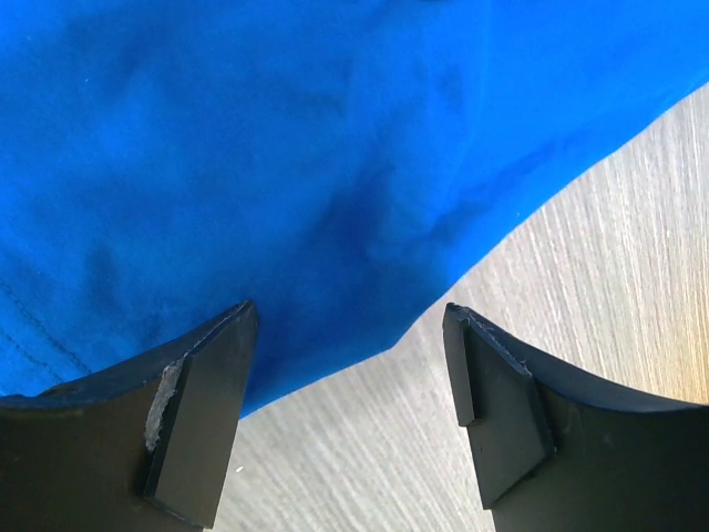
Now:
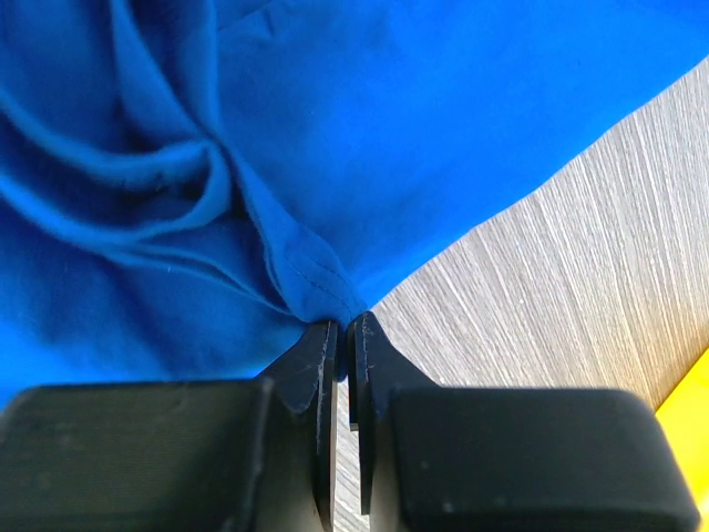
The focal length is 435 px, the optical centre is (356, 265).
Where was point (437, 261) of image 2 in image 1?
[690, 103]
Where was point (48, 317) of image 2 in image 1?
out of view
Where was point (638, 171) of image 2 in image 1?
out of view
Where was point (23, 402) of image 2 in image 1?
on the gripper
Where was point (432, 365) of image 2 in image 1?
[665, 213]
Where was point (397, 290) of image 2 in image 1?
[662, 122]
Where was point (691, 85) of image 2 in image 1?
out of view
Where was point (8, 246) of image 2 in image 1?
out of view
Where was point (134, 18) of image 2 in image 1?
out of view
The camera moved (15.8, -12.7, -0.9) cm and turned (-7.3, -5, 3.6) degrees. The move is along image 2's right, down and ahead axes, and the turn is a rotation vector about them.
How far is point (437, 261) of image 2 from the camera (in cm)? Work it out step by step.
Match in image 1: (690, 103)
Lens distortion: small
Corrected for the turn = (690, 103) rotated by (7.3, 5, -3.6) degrees = (765, -5)
Parallax in x = 765 − 437 = 328 px
Pixels from centre = 765 − 356 = 409 px
Depth = (focal length × move right − pixels from centre × move ahead) / parallax = (435 × 15.8 − 409 × (-0.9)) / 328 = (6873 − (-368.1)) / 328 = 7241.1 / 328 = 22.1 cm
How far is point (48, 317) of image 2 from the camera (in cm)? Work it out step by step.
Match in image 1: out of view, so can't triangulate
Depth by eye ≈ 12.0 cm
